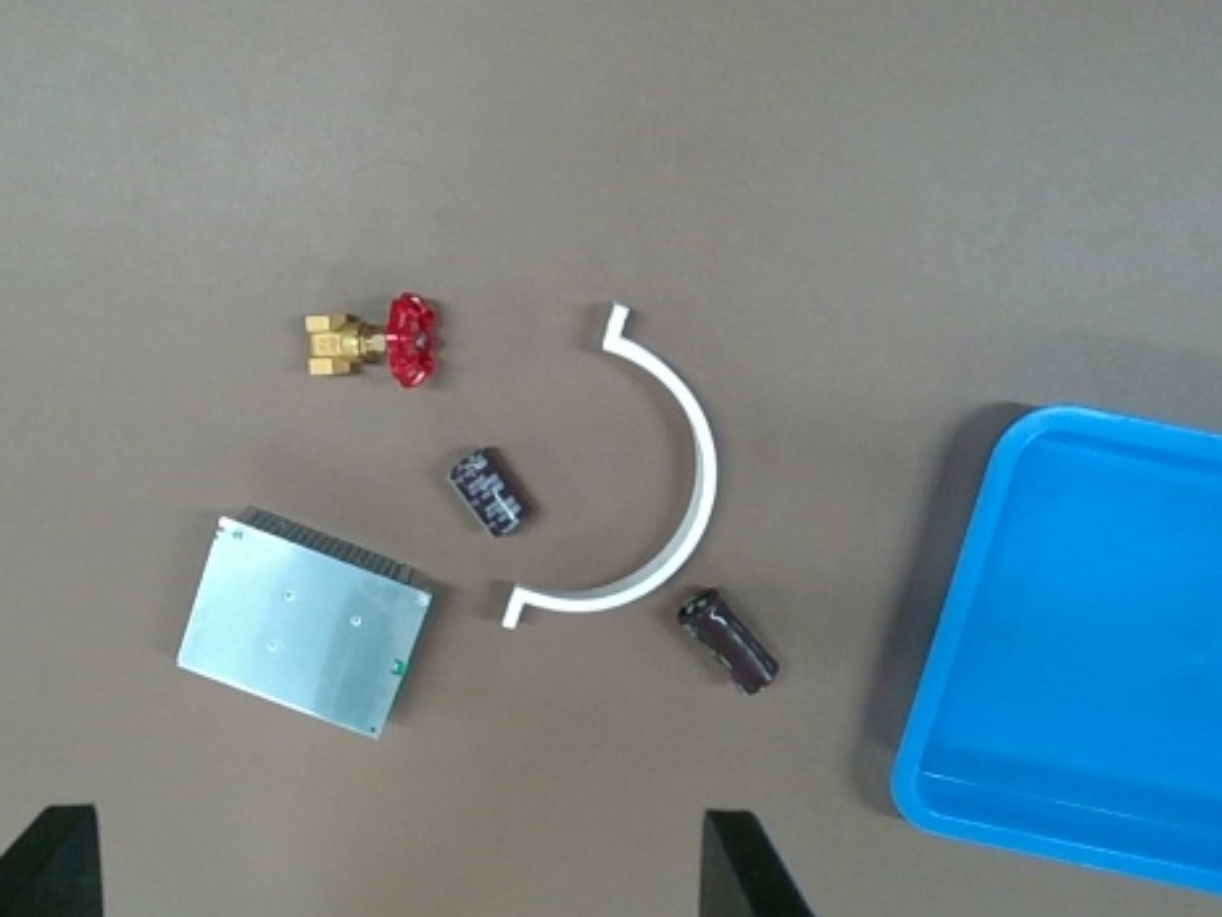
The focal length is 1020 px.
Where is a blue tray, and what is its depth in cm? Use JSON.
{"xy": [1115, 628], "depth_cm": 60.3}
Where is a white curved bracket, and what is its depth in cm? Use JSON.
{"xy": [707, 472], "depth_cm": 58.0}
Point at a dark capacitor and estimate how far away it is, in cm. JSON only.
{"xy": [491, 496], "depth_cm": 58.5}
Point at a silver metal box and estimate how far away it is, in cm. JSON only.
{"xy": [304, 628], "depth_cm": 59.8}
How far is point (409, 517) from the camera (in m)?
0.620
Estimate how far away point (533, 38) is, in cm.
55.9
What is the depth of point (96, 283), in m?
0.602
